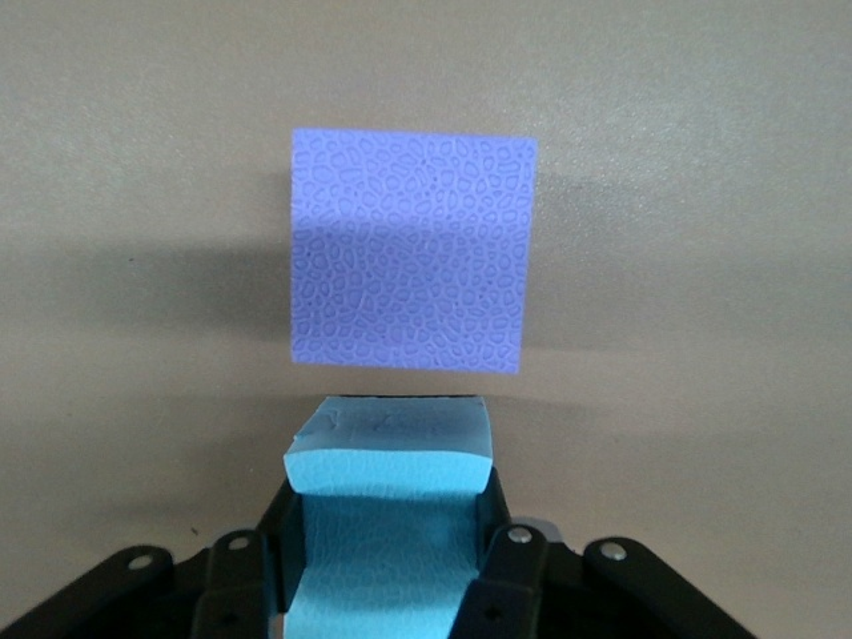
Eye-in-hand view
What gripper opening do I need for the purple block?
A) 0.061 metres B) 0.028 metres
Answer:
A) 0.061 metres
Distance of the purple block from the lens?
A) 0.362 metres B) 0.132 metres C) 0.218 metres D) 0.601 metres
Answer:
B) 0.132 metres
